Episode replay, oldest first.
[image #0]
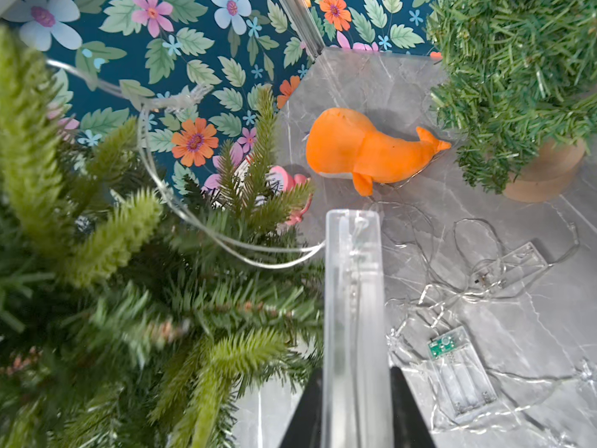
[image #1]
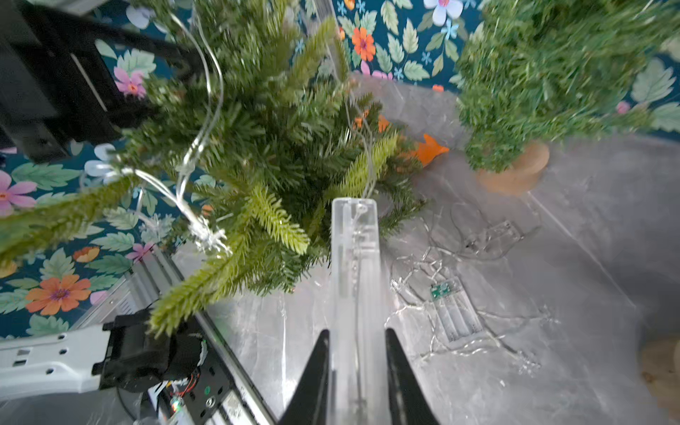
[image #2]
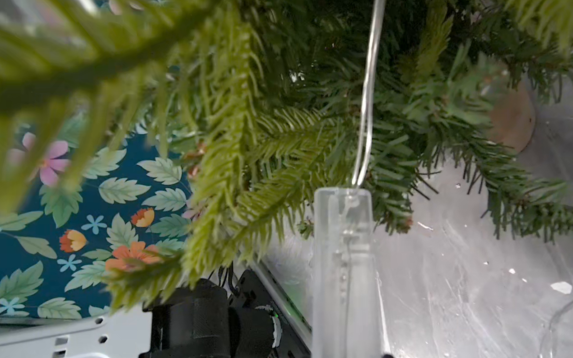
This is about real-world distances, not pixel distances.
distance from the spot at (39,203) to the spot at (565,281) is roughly 67 cm
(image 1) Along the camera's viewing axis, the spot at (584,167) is 42 cm out.
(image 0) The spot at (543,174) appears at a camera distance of 29 cm.
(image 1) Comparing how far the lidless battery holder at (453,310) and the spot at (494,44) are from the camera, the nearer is the spot at (494,44).
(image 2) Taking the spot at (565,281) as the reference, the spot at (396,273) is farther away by 10 cm.
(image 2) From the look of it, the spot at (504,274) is 23 cm from the camera.
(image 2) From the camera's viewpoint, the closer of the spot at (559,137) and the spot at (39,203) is the spot at (559,137).
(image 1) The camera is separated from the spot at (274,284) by 23 cm.
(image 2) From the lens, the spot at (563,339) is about 19 cm away.
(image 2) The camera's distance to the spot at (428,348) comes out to 26 cm.
